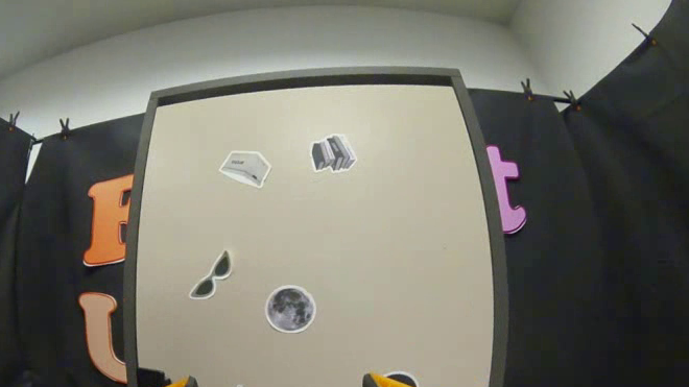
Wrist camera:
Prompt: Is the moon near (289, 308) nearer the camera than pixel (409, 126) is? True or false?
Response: True

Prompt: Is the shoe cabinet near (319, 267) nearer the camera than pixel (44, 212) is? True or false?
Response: True

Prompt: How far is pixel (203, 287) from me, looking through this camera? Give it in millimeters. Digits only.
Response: 266

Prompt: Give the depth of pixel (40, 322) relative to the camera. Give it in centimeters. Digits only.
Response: 69.3

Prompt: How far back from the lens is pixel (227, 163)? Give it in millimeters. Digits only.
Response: 307

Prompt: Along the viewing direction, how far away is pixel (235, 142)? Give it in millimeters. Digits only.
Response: 315

